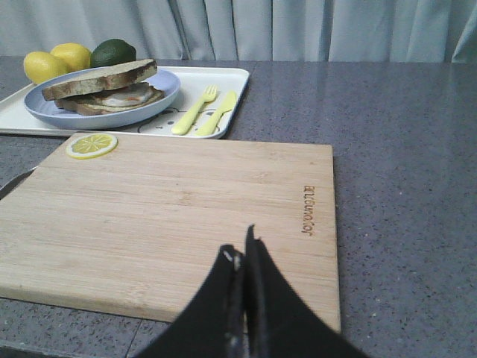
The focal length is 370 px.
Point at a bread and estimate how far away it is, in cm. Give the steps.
Location: (113, 77)
Edges: (41, 92), (156, 68)
Apparent size = sqrt((156 - 41)**2 + (92 - 68)**2) = 117 px
Physical size ~ 16.1 cm
Distance from the camera = focal length * physical size / apparent size = 370 * 16.1 / 117 = 50.9 cm
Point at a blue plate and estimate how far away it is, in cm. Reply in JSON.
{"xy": [165, 80], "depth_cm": 61.1}
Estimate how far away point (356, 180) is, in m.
0.399
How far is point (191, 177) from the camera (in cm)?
38.7
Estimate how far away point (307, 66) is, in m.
0.717
